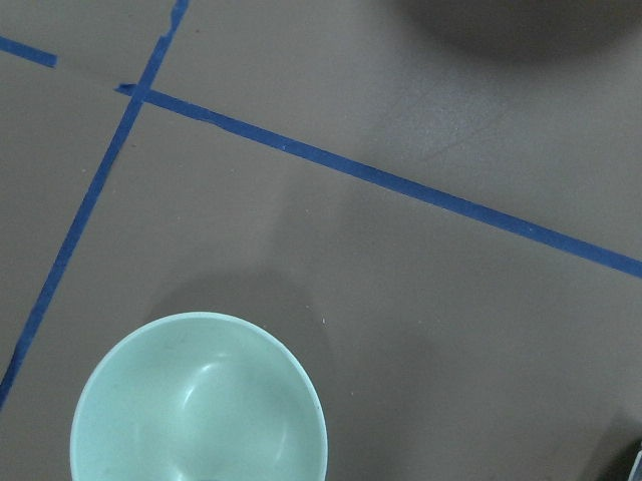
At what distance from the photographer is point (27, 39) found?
1.127 ft

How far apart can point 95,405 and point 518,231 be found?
10.59 inches

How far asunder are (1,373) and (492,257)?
0.331 metres

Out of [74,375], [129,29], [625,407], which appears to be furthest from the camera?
[129,29]

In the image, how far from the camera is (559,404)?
0.914 feet

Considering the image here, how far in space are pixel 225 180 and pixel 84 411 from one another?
0.525ft

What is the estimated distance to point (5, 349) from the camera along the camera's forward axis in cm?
30.9

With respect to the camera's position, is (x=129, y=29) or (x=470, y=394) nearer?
(x=470, y=394)

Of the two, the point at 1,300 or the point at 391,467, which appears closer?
the point at 391,467

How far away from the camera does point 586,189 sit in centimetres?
29.6

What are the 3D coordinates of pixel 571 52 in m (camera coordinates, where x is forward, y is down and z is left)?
(0.310, -0.125, -0.167)

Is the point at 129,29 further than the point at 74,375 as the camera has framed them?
Yes

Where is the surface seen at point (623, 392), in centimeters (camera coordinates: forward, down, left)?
(27.7, 9.2, -18.0)

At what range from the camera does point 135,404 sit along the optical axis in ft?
0.888

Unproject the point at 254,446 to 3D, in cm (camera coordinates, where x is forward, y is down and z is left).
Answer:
(28.7, 12.8, 4.2)

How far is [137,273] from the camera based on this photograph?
31.0cm

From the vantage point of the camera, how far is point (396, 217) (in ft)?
0.992

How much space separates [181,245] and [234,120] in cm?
9.3

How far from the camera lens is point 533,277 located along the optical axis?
0.290 m

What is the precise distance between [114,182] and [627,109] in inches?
13.62

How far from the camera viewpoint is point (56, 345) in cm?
30.7

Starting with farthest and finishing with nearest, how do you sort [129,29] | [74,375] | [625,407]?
[129,29], [74,375], [625,407]

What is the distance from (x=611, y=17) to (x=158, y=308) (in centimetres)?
36.1
